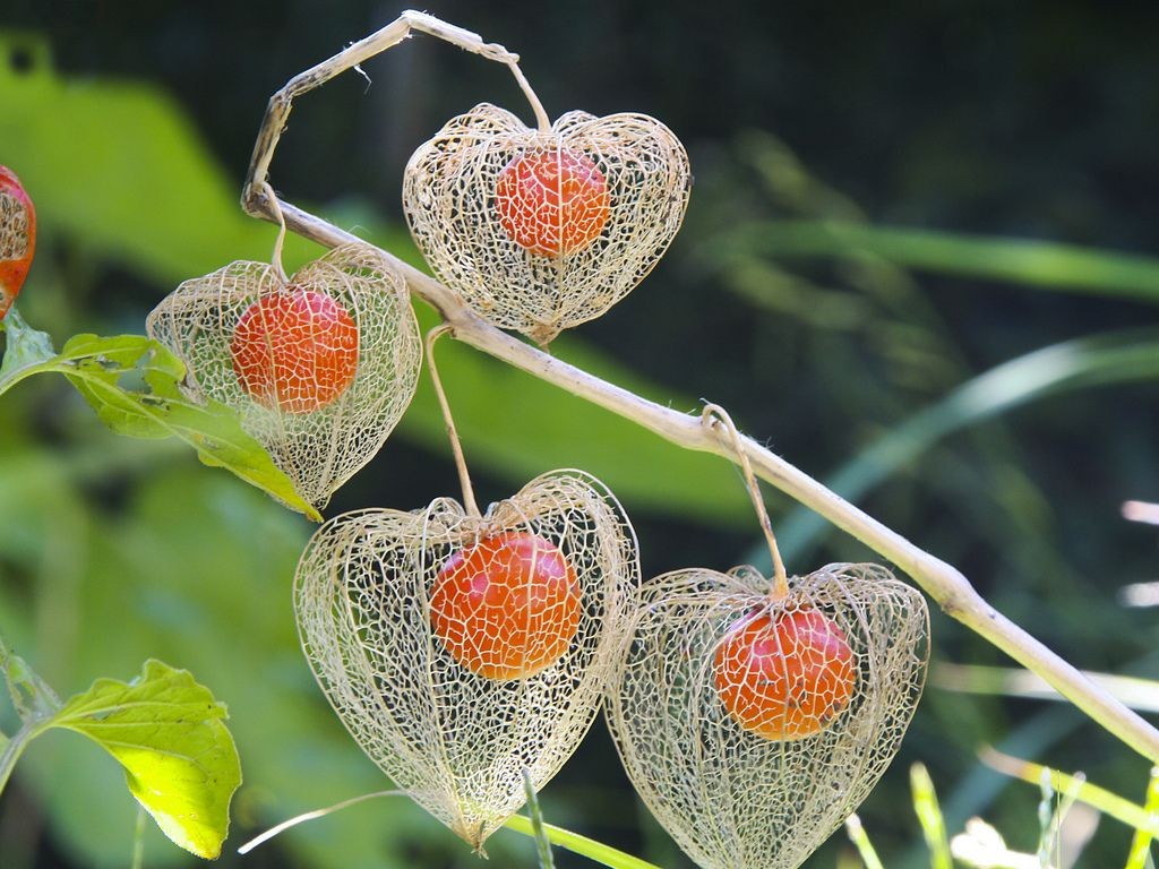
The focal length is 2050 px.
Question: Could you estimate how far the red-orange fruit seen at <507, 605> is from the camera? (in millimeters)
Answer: Around 220 millimeters.

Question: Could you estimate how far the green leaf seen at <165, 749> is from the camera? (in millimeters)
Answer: Around 223 millimeters.

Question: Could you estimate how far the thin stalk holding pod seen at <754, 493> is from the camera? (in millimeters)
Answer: Around 222 millimeters.

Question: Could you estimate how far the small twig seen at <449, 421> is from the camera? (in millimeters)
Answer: Around 222 millimeters.

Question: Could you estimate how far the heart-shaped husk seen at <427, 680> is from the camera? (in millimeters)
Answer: Around 221 millimeters.

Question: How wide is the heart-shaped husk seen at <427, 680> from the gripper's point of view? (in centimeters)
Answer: Around 3.7 centimeters.

